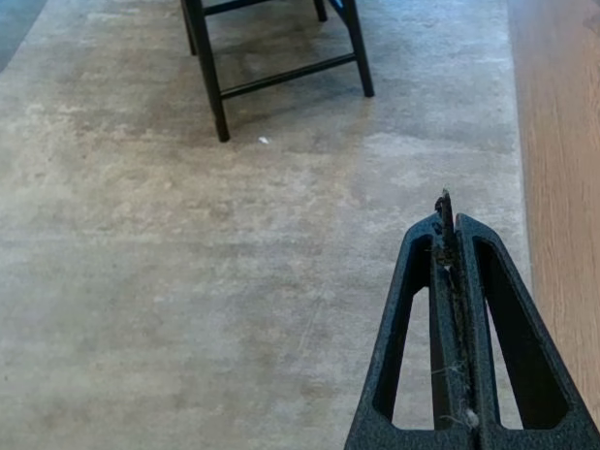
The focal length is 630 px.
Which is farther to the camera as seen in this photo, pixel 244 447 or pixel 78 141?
pixel 78 141

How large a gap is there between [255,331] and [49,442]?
1.418 feet

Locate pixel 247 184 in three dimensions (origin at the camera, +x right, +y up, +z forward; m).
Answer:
(-0.121, 0.094, 1.560)

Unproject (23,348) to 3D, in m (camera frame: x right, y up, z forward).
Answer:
(-0.566, -0.260, 1.380)

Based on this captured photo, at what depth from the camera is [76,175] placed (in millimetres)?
1667

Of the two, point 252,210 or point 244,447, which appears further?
point 252,210

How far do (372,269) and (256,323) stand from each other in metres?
0.27

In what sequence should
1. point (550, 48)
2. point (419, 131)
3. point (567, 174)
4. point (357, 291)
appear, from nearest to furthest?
point (357, 291), point (567, 174), point (419, 131), point (550, 48)

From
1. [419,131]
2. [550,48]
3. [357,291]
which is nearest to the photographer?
[357,291]

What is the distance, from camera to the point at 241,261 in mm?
1425

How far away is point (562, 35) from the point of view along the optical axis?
5.723 feet

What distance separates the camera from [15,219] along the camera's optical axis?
1605 mm

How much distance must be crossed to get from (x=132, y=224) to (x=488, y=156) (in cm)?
86.2

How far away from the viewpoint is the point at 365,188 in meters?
1.50

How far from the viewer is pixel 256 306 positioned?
53.07 inches

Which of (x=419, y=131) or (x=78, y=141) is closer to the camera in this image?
(x=419, y=131)

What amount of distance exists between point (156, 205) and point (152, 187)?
0.194ft

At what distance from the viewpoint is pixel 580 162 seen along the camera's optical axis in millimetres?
1453

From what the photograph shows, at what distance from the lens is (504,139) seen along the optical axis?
1.53m

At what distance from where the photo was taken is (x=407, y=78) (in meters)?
1.72

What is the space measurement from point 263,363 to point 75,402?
1.219ft

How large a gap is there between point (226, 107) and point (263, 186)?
0.31 metres

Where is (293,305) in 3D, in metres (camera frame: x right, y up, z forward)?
(-0.012, -0.171, 1.336)
